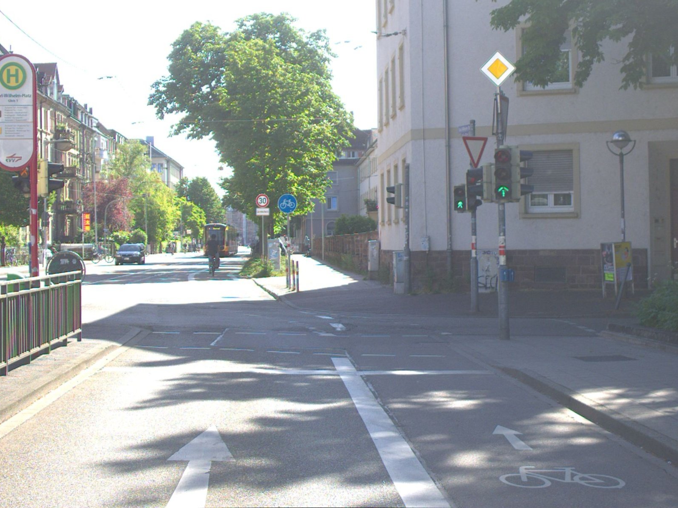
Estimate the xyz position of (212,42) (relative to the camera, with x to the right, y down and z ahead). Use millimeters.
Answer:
(-6583, -11018, 75802)

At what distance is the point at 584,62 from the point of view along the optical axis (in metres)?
35.3

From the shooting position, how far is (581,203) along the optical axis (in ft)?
117

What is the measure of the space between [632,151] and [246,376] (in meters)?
20.2

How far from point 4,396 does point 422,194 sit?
24.1 meters

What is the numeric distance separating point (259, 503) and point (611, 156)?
27.6 metres

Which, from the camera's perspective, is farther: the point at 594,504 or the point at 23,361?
the point at 23,361

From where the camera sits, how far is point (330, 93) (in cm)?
7768

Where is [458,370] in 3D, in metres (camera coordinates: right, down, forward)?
(1.47, 1.43, 17.94)

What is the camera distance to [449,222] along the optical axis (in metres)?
36.4

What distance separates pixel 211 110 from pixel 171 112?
6.90ft

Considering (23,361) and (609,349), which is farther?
(609,349)

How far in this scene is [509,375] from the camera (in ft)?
56.5

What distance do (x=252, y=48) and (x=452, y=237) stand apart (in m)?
37.2

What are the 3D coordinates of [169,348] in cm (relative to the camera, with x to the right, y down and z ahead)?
(-249, 138, 2131)

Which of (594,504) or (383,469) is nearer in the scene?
(594,504)

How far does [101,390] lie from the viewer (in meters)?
15.0

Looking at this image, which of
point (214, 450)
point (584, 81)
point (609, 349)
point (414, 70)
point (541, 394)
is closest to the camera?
point (214, 450)

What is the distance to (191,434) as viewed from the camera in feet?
37.9

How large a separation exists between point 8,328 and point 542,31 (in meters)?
17.8

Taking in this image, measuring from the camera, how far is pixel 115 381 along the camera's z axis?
1610 cm

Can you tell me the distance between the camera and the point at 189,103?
7480cm

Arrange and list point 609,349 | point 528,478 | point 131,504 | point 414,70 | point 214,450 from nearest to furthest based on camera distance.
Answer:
point 131,504 → point 528,478 → point 214,450 → point 609,349 → point 414,70
